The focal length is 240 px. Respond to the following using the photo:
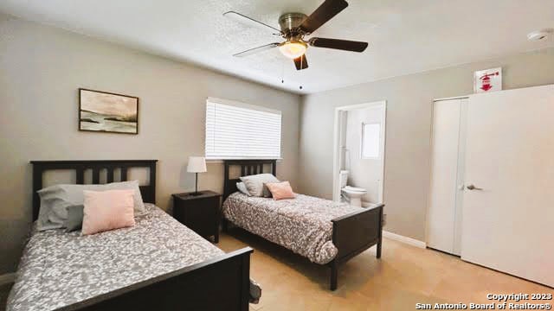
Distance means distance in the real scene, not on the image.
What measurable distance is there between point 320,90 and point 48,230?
4.22 m

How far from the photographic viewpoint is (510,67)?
2762 millimetres

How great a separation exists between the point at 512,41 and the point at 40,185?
4900mm

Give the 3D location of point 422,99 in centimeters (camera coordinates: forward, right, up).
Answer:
(341, 207, 79)

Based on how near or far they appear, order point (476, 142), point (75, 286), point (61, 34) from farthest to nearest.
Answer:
point (476, 142), point (61, 34), point (75, 286)

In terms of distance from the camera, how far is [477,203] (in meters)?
2.92

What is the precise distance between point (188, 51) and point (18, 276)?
2.51 m

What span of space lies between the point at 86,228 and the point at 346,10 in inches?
109

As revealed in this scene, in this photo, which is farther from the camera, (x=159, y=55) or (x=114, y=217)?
(x=159, y=55)

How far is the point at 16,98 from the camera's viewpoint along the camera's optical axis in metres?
2.26

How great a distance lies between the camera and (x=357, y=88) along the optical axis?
4113mm

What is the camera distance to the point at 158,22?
88.6 inches

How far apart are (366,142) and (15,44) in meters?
5.71

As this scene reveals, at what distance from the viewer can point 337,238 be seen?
2340 millimetres

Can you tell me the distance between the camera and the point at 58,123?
2.47 metres

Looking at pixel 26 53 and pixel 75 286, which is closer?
pixel 75 286

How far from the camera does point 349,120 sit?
5.90 m

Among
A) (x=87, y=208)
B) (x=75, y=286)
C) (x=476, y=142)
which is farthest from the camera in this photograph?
(x=476, y=142)

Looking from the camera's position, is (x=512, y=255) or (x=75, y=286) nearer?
(x=75, y=286)

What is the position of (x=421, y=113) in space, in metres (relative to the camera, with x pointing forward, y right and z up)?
(3.42, 2.06, 0.60)

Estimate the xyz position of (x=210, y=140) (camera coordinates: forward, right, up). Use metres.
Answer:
(3.68, -1.01, 0.23)

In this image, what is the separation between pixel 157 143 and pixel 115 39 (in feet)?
4.11

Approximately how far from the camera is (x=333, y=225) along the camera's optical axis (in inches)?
91.5
